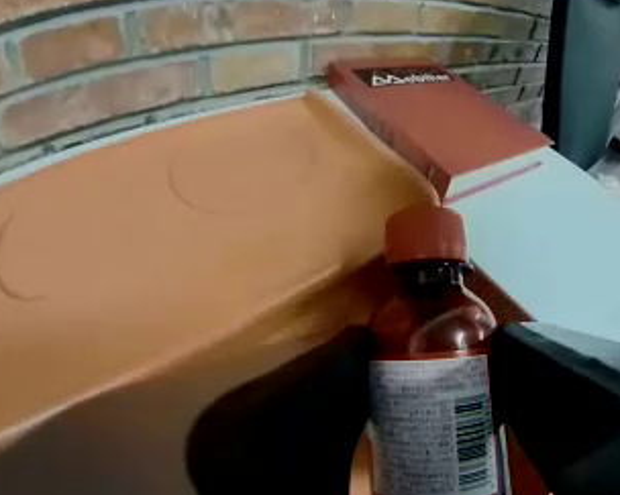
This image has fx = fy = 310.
what depth is the small brown bottle at column 431, row 404 at
Answer in centimeters. Answer in a sentence. Answer: It's 8.0 cm away.
Camera-to-lid at column 427, row 235 range (centimeters)? Tell me briefly. Answer: Depth: 9.3 cm.
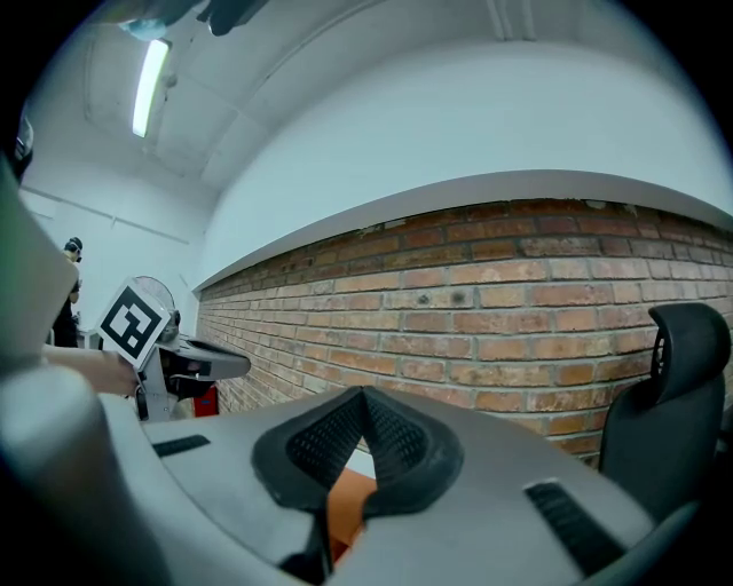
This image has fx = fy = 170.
what depth is pixel column 355, row 428 at
Answer in centimeters. Answer in a sentence. Answer: It's 9.6 cm away.
Camera-to-pixel column 292, row 323 range (centimeters)? Tell me briefly. Answer: Depth: 65.1 cm.
